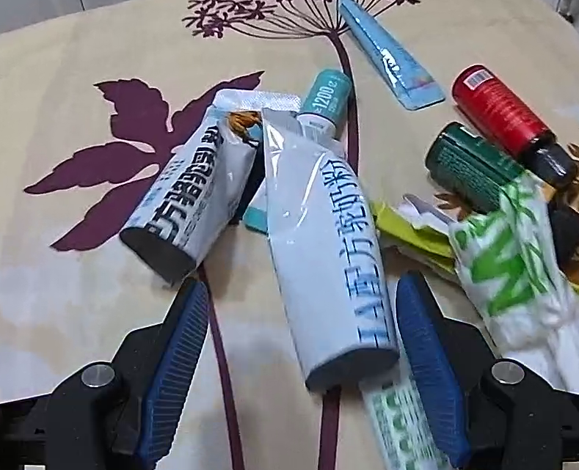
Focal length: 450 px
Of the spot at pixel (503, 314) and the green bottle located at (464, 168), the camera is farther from the green bottle located at (464, 168).
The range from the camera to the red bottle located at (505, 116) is 6.9 inches.
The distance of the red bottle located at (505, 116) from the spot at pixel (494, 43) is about 3.7 inches.
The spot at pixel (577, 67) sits 8.6 inches from the camera.
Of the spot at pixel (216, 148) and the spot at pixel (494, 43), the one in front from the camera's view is the spot at pixel (216, 148).
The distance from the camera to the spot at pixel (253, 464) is 4.9 inches.
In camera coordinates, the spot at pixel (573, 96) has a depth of 8.1 inches.
